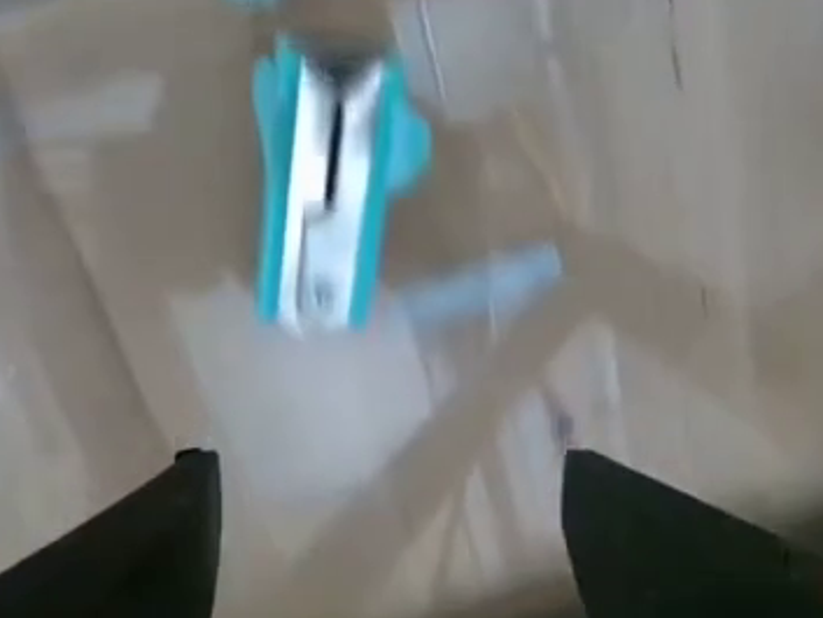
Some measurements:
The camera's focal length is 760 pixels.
gripper tip distance to the teal staple remover (centimeters) = 6
